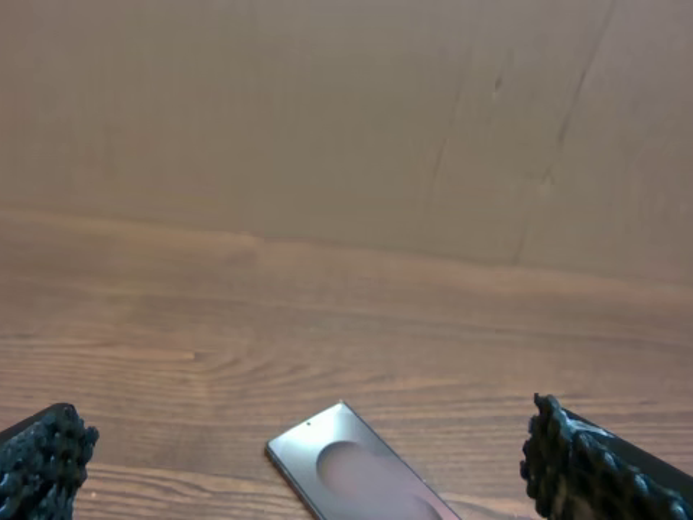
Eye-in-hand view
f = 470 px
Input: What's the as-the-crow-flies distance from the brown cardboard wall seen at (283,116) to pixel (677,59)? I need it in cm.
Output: Around 46.4 cm, point to point.
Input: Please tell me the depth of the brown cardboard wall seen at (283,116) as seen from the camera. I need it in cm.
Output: About 57.6 cm.
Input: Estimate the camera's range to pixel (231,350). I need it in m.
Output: 0.436 m, roughly.
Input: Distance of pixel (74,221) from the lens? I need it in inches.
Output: Looks like 23.7 in.
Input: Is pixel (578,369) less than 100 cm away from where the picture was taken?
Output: yes
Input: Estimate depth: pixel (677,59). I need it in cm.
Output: Maybe 56.9 cm.
